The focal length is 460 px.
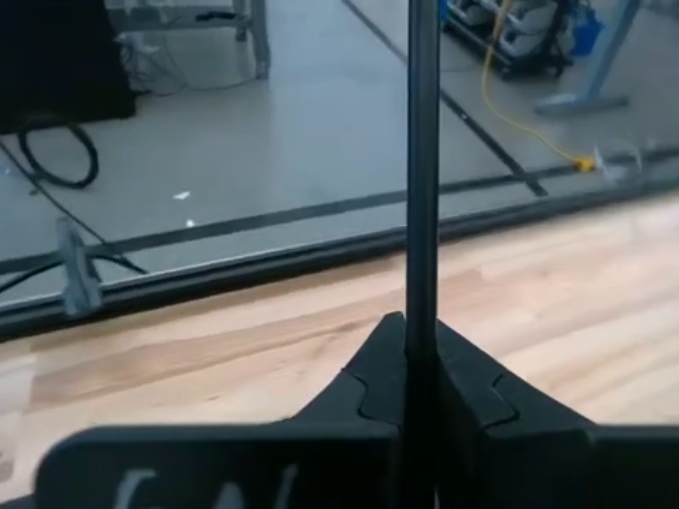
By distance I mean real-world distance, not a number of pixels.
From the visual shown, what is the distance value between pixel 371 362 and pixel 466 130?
2522 millimetres

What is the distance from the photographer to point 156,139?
2.120 meters

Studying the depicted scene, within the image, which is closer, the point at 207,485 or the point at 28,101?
the point at 207,485

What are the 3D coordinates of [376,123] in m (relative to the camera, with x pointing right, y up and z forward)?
(0.199, 0.680, 2.381)

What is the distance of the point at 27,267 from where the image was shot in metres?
1.518

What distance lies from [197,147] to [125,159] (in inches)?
11.69

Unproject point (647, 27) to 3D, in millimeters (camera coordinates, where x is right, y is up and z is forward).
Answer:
(2636, 1948, 3729)

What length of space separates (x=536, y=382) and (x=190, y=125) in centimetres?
219.4

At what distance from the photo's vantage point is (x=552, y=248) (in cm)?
45.9

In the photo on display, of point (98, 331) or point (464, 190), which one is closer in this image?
point (98, 331)

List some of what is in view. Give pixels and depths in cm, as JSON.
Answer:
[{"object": "black metal candle stick holder", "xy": [422, 184], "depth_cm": 8.6}]

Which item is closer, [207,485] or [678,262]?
[207,485]

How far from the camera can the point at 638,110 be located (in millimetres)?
2737

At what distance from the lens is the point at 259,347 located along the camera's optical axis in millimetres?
359

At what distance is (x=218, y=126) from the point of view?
7.358ft

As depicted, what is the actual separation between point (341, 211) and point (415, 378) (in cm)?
177.1

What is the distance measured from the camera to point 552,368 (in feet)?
1.169

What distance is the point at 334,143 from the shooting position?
2.212m
